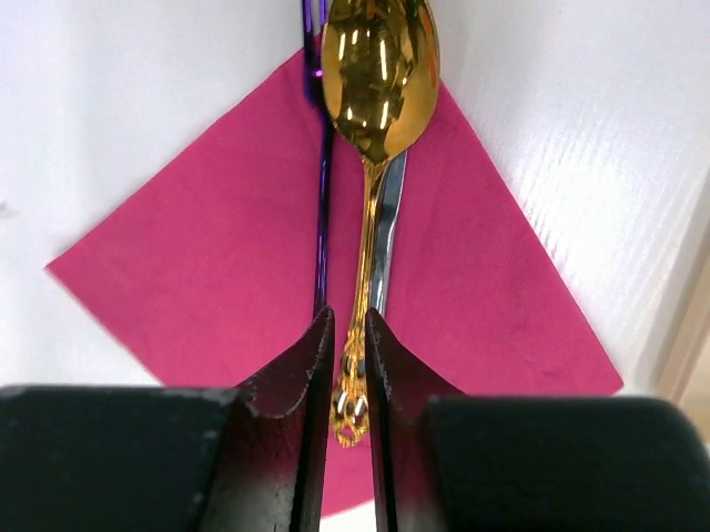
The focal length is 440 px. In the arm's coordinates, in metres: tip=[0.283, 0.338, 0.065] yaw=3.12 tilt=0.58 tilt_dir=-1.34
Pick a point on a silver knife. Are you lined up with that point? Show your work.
Silver knife: at (395, 172)
Going straight down, the gripper lands at: (365, 276)
Error right in the picture ≈ 0.011 m
Error up in the picture ≈ 0.045 m
Picture right, in the arm's axes = (cos(yaw), sin(yaw)) = (cos(3.12), sin(3.12)) = (-1.000, 0.022)
Picture up, in the arm's axes = (-sin(yaw), cos(yaw)) = (-0.022, -1.000)
Move = error right × picture right + error up × picture up = 0.011 × (-1.000, 0.022) + 0.045 × (-0.022, -1.000) = (-0.012, -0.045) m
Target = tip + move = (0.283, 0.338) + (-0.012, -0.045) = (0.271, 0.293) m
Distance to move = √((-0.012)² + (-0.045)²) = 0.047 m
Lined up (within 0.02 m)? 0.047 ≥ 0.02, so no
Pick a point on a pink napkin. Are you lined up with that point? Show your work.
Pink napkin: at (195, 274)
Going straight down, the gripper lands at: (365, 276)
Error right in the picture ≈ -0.082 m
Error up in the picture ≈ -0.005 m
Picture right, in the arm's axes = (cos(yaw), sin(yaw)) = (cos(3.12), sin(3.12)) = (-1.000, 0.022)
Picture up, in the arm's axes = (-sin(yaw), cos(yaw)) = (-0.022, -1.000)
Move = error right × picture right + error up × picture up = -0.082 × (-1.000, 0.022) + (-0.005) × (-0.022, -1.000) = (0.082, 0.003) m
Target = tip + move = (0.283, 0.338) + (0.082, 0.003) = (0.365, 0.341) m
Distance to move = √(0.082² + 0.003²) = 0.082 m
Lined up (within 0.02 m)? 0.082 ≥ 0.02, so no
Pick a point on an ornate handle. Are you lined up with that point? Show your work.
Ornate handle: at (348, 418)
Going straight down, the gripper lands at: (365, 276)
Error right in the picture ≈ -0.007 m
Error up in the picture ≈ -0.075 m
Picture right, in the arm's axes = (cos(yaw), sin(yaw)) = (cos(3.12), sin(3.12)) = (-1.000, 0.022)
Picture up, in the arm's axes = (-sin(yaw), cos(yaw)) = (-0.022, -1.000)
Move = error right × picture right + error up × picture up = -0.007 × (-1.000, 0.022) + (-0.075) × (-0.022, -1.000) = (0.009, 0.075) m
Target = tip + move = (0.283, 0.338) + (0.009, 0.075) = (0.292, 0.413) m
Distance to move = √(0.009² + 0.075²) = 0.076 m
Lined up (within 0.02 m)? 0.076 ≥ 0.02, so no
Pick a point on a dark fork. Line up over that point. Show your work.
Dark fork: at (312, 50)
Going straight down, the gripper lands at: (365, 276)
Error right in the picture ≈ -0.022 m
Error up in the picture ≈ 0.090 m
Picture right, in the arm's axes = (cos(yaw), sin(yaw)) = (cos(3.12), sin(3.12)) = (-1.000, 0.022)
Picture up, in the arm's axes = (-sin(yaw), cos(yaw)) = (-0.022, -1.000)
Move = error right × picture right + error up × picture up = -0.022 × (-1.000, 0.022) + 0.090 × (-0.022, -1.000) = (0.020, -0.090) m
Target = tip + move = (0.283, 0.338) + (0.020, -0.090) = (0.303, 0.248) m
Distance to move = √(0.020² + (-0.090)²) = 0.092 m
Lined up before the move (within 0.02 m)? 0.092 ≥ 0.02, so no
